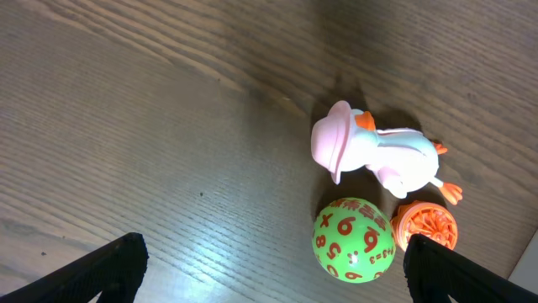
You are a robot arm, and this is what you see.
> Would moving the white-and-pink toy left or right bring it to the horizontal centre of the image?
left
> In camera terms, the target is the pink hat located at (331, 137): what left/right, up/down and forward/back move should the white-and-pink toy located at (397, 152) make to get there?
left: 2.1in, up: 0.5in and forward: 0.0in
